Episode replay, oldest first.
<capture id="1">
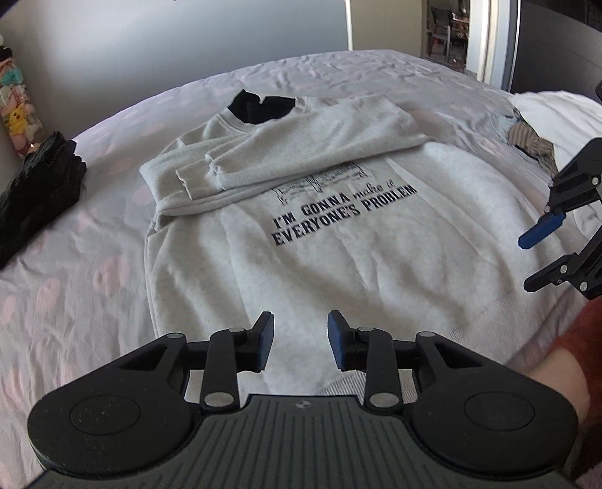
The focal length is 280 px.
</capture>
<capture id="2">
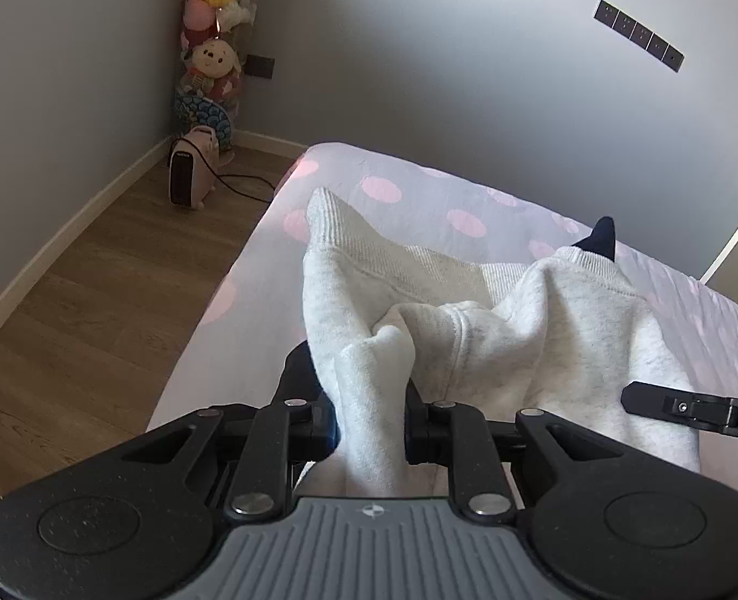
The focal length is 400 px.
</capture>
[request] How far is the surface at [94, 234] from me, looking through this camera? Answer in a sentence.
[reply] I'd say 1.048m.
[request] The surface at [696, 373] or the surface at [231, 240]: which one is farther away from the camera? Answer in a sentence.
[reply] The surface at [231, 240] lies farther out.
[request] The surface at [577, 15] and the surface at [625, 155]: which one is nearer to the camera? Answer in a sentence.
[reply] It's the surface at [577, 15].
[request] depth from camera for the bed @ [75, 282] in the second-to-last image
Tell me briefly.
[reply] About 0.324m.
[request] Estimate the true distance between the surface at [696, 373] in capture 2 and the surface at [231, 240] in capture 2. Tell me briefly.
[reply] Best guess: 1.264m.
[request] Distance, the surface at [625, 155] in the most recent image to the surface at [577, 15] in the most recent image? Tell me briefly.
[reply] Somewhere around 0.625m.
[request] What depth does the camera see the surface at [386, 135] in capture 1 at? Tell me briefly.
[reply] Maybe 0.422m.
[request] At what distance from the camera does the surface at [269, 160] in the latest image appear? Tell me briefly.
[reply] 1.578m.
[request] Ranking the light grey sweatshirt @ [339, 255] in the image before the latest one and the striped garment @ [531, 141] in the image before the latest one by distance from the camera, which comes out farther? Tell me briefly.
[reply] The striped garment.
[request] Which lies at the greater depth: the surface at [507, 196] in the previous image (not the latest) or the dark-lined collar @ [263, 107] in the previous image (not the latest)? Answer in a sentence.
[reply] The dark-lined collar @ [263, 107] in the previous image (not the latest) lies farther out.
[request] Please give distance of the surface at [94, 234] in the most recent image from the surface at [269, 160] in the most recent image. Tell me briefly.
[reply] Best guess: 0.793m.
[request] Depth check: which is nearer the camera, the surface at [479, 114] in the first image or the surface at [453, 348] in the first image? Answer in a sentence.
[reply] The surface at [453, 348] in the first image is nearer.
